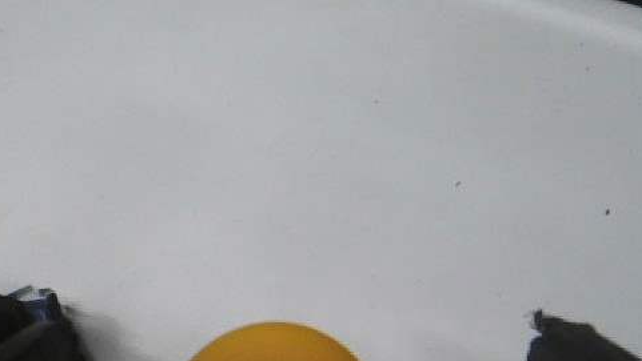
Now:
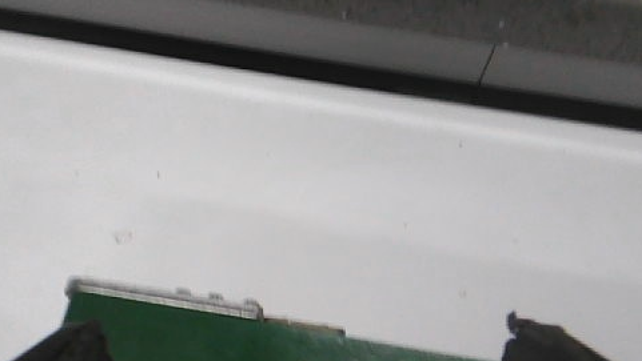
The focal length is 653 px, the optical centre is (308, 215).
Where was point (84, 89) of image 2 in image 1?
[475, 30]
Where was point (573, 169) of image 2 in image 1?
out of view
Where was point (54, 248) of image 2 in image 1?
[422, 320]
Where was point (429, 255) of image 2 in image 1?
out of view
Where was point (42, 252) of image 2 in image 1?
[401, 324]
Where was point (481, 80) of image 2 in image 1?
out of view
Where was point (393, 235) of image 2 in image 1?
out of view
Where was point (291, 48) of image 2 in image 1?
out of view
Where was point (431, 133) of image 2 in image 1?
out of view
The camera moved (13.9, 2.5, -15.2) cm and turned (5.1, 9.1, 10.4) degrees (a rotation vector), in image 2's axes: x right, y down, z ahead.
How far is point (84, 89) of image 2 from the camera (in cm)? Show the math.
Same point in image 1: (475, 30)
Lens distortion: small
With the camera's turn undone = (475, 30) rotated by (-5.1, -9.1, -10.4) degrees = (337, 78)
Shift in x = 337 - 84 = 253 px
Pixels from centre = 337 - 308 = 29 px
Depth = (focal length * move right - pixels from centre * move ahead) / shift = (653 * 13.9 - 29 * (-15.2)) / 253 = (9076.7 - (-440.8)) / 253 = 9517.5 / 253 = 37.6 cm
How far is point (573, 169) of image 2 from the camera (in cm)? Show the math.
Same point in image 1: out of view, so can't triangulate
Depth ≈ 36.9 cm
